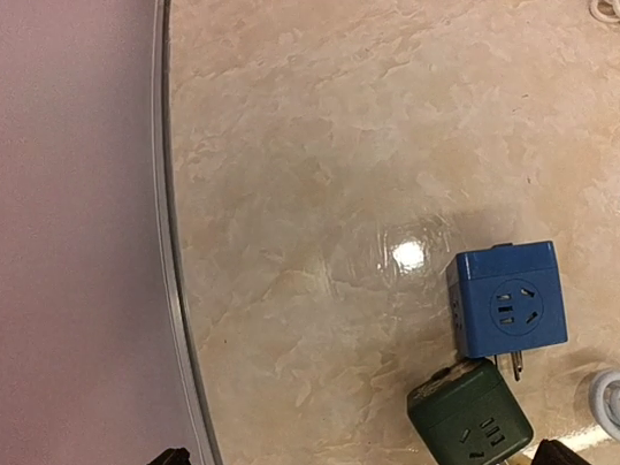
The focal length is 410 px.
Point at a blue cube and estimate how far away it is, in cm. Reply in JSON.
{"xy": [505, 287], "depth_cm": 21.1}
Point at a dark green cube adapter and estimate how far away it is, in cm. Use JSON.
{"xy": [466, 414], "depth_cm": 20.8}
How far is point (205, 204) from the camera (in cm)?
30.2
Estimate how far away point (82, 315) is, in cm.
23.2
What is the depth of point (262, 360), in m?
0.282
